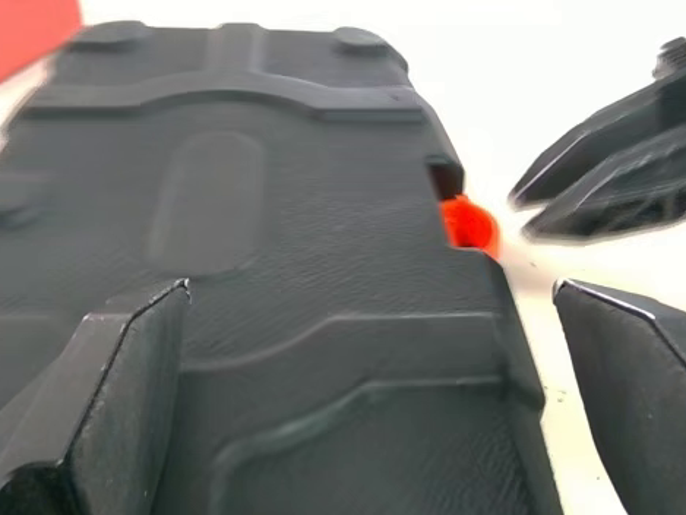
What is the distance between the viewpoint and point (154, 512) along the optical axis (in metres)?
0.083

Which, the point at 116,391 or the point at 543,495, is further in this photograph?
the point at 543,495

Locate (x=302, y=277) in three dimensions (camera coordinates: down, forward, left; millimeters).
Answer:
(4, 127, 9)

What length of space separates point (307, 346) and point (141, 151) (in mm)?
84

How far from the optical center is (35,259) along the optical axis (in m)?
0.125

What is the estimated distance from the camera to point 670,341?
7.3 centimetres

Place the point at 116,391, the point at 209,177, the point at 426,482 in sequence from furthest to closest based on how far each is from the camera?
the point at 209,177
the point at 426,482
the point at 116,391

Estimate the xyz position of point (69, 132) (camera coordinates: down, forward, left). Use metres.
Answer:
(-0.036, 0.165, 0.079)

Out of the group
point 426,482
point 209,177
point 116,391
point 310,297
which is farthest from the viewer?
point 209,177

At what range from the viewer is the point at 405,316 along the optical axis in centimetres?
11.9

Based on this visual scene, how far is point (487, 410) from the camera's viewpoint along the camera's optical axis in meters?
0.104

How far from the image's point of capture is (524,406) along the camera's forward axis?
106mm

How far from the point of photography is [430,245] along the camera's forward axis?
14.0 cm

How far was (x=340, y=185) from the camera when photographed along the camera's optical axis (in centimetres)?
15.6

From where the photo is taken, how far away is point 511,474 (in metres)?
0.095

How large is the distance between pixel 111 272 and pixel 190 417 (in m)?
0.044

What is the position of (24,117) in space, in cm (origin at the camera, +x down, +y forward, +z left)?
(-4.2, 16.9, 9.5)

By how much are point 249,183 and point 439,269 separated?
2.19 inches

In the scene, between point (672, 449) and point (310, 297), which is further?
point (310, 297)

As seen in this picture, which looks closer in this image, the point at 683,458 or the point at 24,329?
the point at 683,458

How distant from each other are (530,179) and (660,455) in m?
0.139

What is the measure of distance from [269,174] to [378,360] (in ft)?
0.224
